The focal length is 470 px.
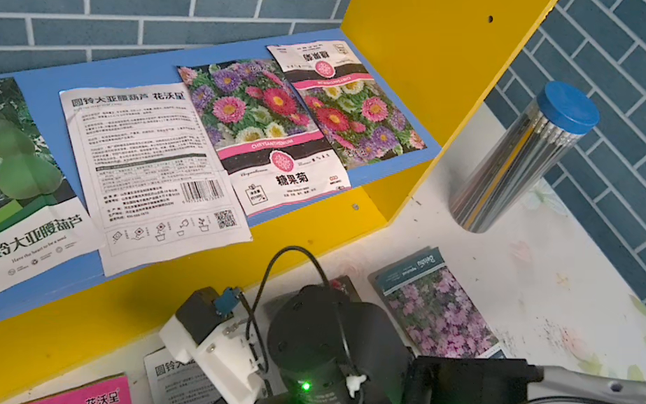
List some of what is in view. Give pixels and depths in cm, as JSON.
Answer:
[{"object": "purple flower packet", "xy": [438, 310], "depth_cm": 57.6}]

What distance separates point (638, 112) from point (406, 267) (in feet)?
1.42

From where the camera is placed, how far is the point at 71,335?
0.41m

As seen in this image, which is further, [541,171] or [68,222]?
[541,171]

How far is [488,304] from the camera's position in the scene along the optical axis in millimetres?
613

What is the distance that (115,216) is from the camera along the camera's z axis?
13.05 inches

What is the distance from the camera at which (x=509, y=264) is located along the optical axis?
2.188 feet

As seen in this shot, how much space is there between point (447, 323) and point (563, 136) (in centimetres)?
23.9

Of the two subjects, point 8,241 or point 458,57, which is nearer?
point 8,241

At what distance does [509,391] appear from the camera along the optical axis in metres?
0.27

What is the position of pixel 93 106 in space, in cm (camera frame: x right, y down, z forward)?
(-19.3, -7.4, 37.9)

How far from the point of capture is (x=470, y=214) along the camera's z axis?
2.178ft

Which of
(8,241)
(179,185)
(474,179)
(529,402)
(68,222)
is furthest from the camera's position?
(474,179)

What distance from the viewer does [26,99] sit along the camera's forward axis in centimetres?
36.2

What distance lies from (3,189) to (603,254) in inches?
31.03

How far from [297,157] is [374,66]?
19.0cm

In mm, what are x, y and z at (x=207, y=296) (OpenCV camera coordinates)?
(-81, 61, 321)

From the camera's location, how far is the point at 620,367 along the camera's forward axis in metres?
0.64
